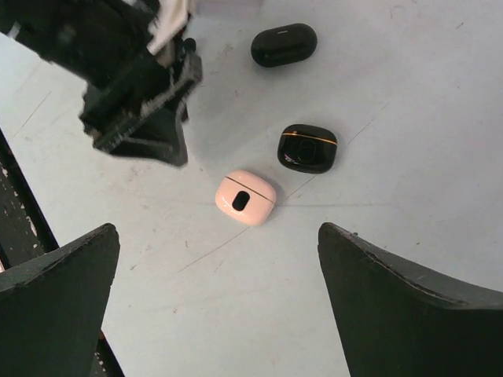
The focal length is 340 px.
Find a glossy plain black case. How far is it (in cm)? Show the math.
Pixel: (309, 143)
Opposite edges: (280, 142), (335, 156)
Size in pixels = √((335 − 280)² + (156 − 142)²) = 57 px
Physical size ≈ 5.1 cm
Distance from the camera = focal length × physical size / size in pixels = 340 × 5.1 / 57 = 30.4 cm
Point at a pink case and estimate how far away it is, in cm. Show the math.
Pixel: (244, 195)
Opposite edges: (220, 184), (271, 210)
Size in pixels = √((271 − 220)² + (210 − 184)²) = 57 px
Physical size ≈ 5.3 cm
Distance from the camera = focal length × physical size / size in pixels = 340 × 5.3 / 57 = 31.6 cm
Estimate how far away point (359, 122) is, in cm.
33.2
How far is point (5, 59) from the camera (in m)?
0.413
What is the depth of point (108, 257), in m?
0.136
